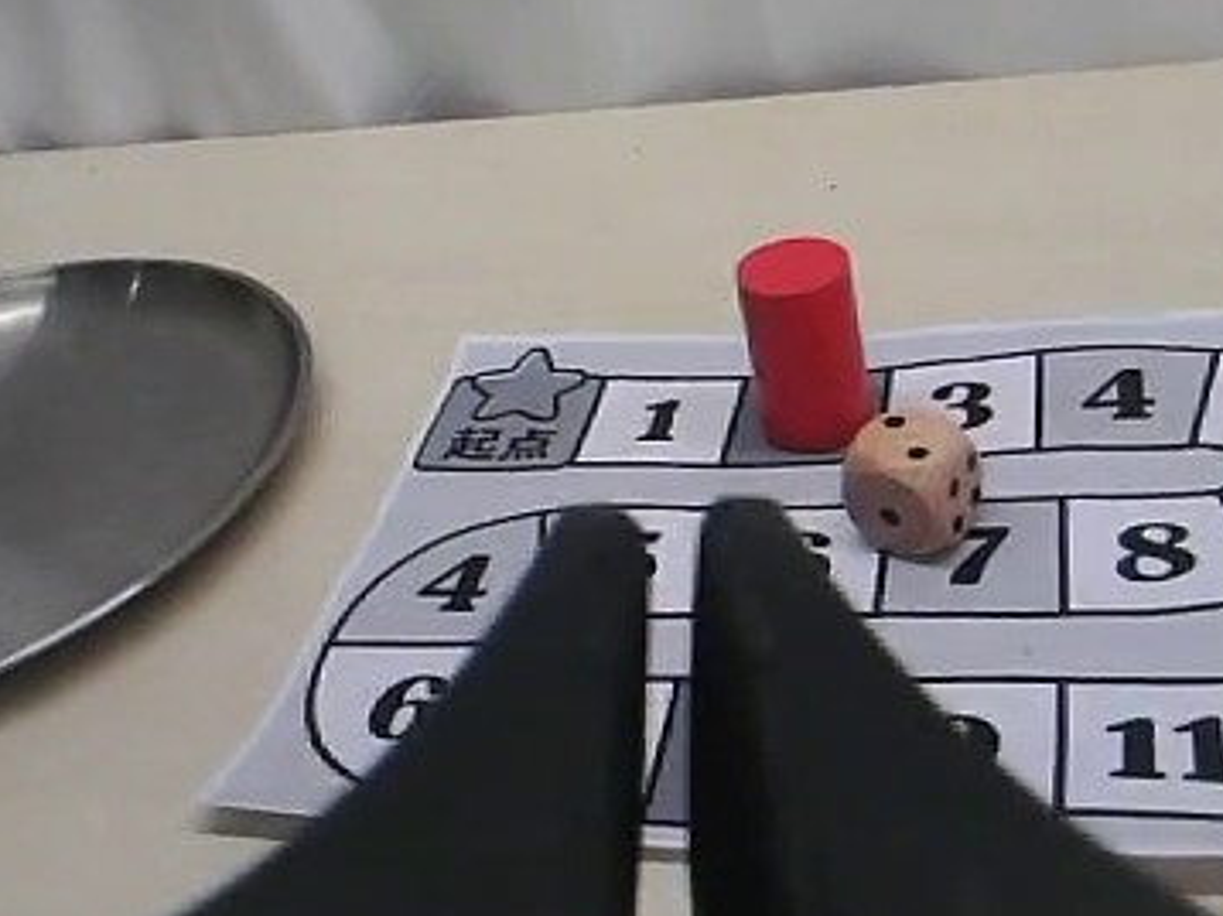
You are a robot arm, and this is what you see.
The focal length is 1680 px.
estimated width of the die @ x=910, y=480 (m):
0.04
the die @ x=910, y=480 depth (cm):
43
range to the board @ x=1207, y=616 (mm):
404
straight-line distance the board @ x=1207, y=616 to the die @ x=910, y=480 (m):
0.08
